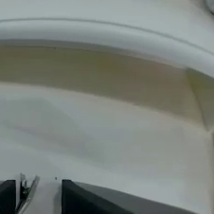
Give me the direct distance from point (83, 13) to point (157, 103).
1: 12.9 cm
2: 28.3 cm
1: 12.9 cm
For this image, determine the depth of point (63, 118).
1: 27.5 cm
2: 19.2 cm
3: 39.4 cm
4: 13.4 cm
4: 13.4 cm
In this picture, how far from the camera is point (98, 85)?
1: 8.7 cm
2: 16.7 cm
2: 16.7 cm
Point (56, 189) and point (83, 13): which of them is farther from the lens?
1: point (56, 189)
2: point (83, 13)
1: point (56, 189)
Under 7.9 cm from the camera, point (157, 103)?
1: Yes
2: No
2: No
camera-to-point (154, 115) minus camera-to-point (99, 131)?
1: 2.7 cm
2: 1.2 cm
1: 2.7 cm
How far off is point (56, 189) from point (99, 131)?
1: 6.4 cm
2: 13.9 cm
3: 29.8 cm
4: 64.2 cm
1: 6.4 cm
